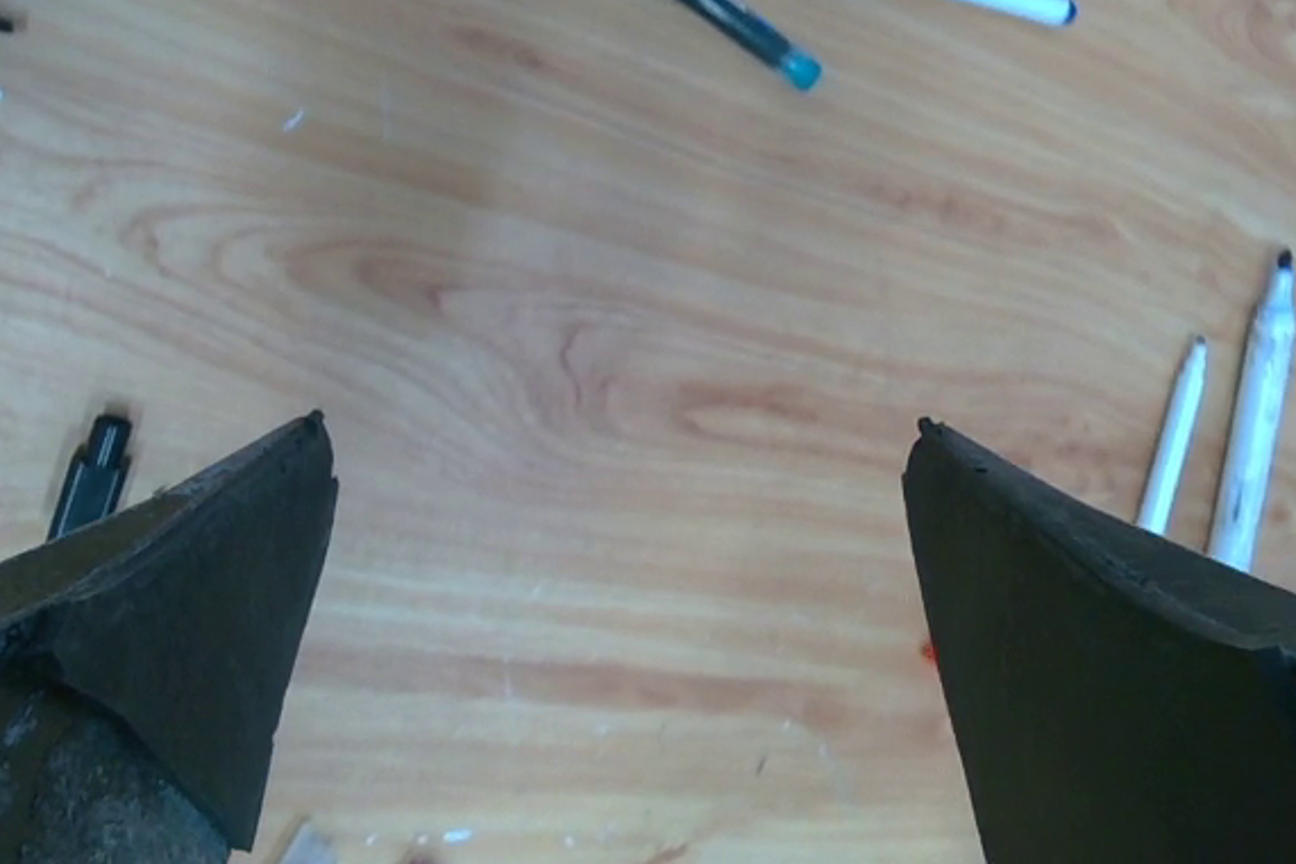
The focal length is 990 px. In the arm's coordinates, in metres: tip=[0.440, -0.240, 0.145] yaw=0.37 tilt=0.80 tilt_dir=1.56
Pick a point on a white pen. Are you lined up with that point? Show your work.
White pen: pixel (1272, 336)
Where the gripper would land, going straight down: (452, 318)
Gap right in the picture ≈ 0.307 m
Gap up in the picture ≈ -0.018 m
Picture right, in the arm's axes = (cos(yaw), sin(yaw)) = (cos(0.37), sin(0.37)) = (0.932, 0.362)
Picture up, in the arm's axes = (-sin(yaw), cos(yaw)) = (-0.362, 0.932)
Move = gap right × picture right + gap up × picture up = 0.307 × (0.932, 0.362) + (-0.018) × (-0.362, 0.932) = (0.293, 0.094) m
Target = tip + move = (0.440, -0.240) + (0.293, 0.094) = (0.733, -0.146) m
Distance to move = √(0.293² + 0.094²) = 0.308 m
Lined up (within 0.02 m)? 0.308 ≥ 0.02, so no
